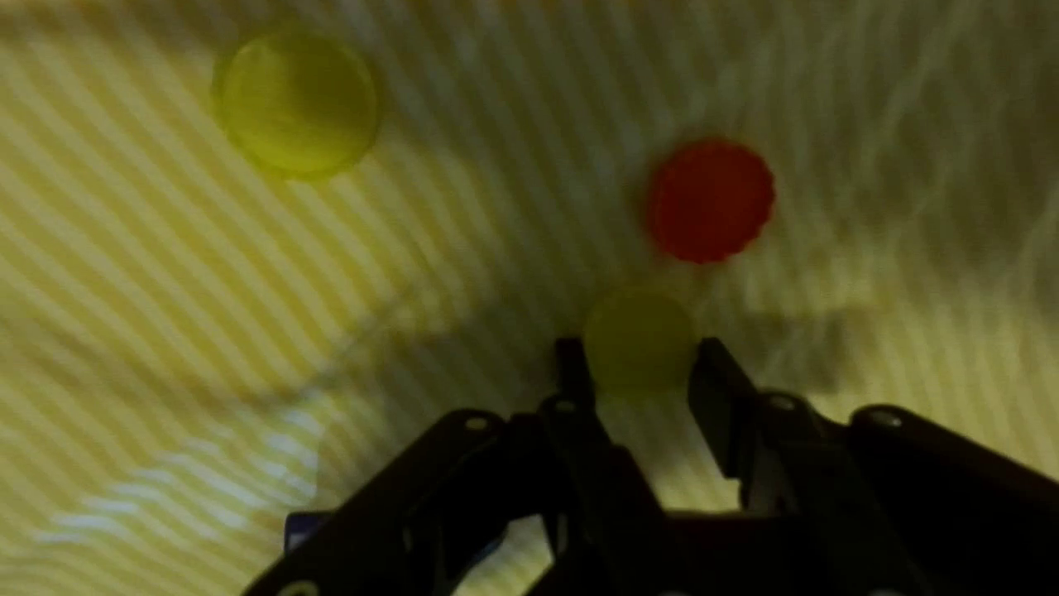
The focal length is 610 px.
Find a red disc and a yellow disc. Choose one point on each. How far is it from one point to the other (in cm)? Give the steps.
Red disc: at (711, 193), depth ≈ 14.6 cm
Yellow disc: at (292, 85), depth ≈ 12.7 cm
Gap across the image ≈ 9.5 cm
Depth gap = 14.6 - 12.7 = 1.9 cm
Distance = √(gap across the image² + depth gap²) = √(9.5² + 1.9²) = 9.7 cm
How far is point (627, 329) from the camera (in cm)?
16.0
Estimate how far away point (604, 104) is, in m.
0.139
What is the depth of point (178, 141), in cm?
13.0
